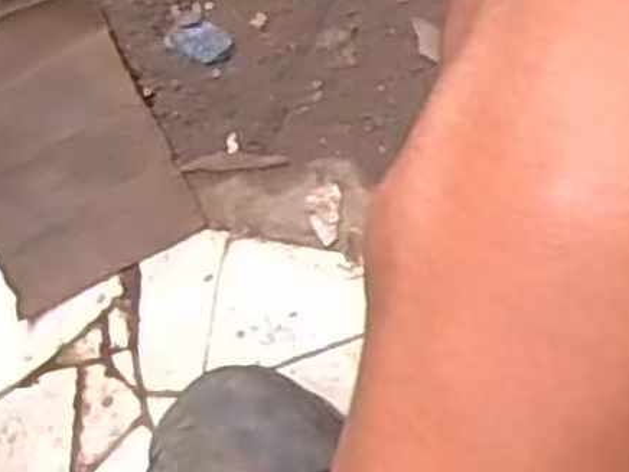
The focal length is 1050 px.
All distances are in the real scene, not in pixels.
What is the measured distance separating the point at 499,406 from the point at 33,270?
10.51 inches

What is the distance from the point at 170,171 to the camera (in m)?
0.376

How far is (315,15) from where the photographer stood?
37.8cm

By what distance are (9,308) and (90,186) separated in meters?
0.052

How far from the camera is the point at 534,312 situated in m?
0.143

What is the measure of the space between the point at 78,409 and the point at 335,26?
16.6cm

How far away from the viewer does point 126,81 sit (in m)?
0.371

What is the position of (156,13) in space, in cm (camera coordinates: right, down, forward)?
(-5.6, -7.9, 37.1)

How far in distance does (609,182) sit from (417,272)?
31mm

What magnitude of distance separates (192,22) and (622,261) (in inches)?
10.30

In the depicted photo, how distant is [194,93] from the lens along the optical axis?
37.6 cm

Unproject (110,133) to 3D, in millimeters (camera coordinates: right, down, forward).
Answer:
(-71, -36, 372)

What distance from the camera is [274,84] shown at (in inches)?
14.91

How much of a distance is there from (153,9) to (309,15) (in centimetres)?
5.6

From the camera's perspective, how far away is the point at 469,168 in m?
0.153

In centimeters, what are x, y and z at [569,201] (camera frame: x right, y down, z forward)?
(3.4, -0.5, 14.0)

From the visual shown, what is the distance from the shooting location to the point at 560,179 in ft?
0.466

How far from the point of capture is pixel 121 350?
387 millimetres
